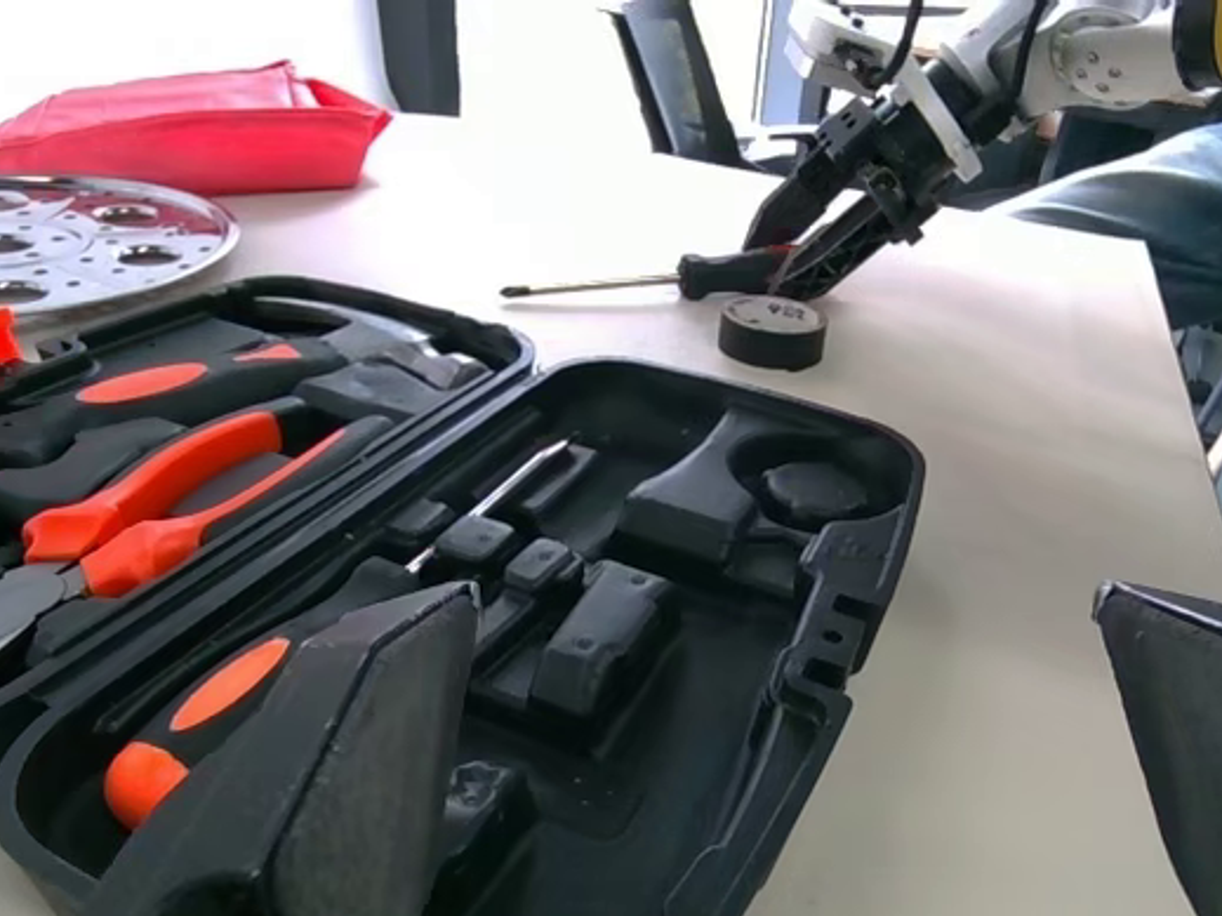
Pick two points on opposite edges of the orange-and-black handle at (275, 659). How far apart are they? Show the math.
Real span ≈ 7.7 cm
Edge pixels: (109, 802), (388, 563)
Span in the image = √((388 - 109)² + (802 - 563)²) = 367 px
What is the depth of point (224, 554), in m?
0.21
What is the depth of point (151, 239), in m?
0.44
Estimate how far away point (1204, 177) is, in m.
0.89
